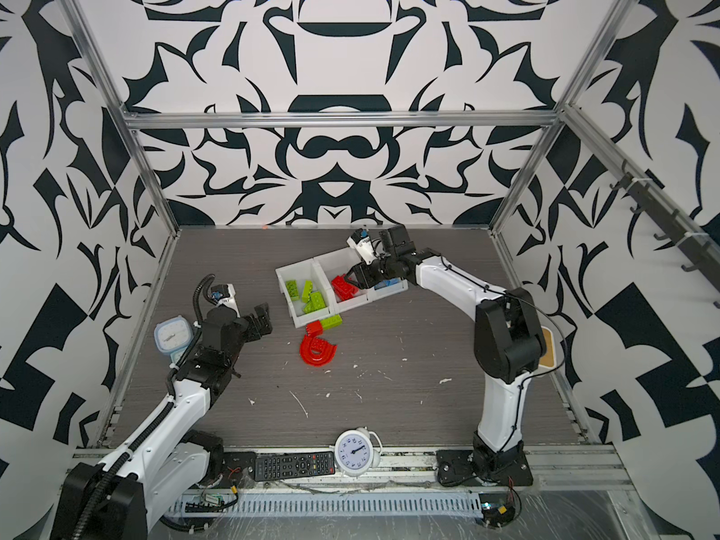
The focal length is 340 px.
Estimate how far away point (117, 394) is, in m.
0.91
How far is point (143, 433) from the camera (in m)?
0.47
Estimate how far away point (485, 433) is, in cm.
65.8
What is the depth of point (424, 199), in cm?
120.8
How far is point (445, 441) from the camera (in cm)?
80.7
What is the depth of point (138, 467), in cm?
43.2
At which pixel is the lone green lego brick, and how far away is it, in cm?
(291, 285), 104.4 cm
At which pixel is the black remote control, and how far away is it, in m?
(267, 466), 0.742 m
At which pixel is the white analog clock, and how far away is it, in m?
(357, 451), 0.757 m
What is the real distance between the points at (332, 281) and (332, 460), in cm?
47.1
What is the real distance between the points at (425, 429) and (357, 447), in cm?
17.8
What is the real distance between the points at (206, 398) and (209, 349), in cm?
9.2
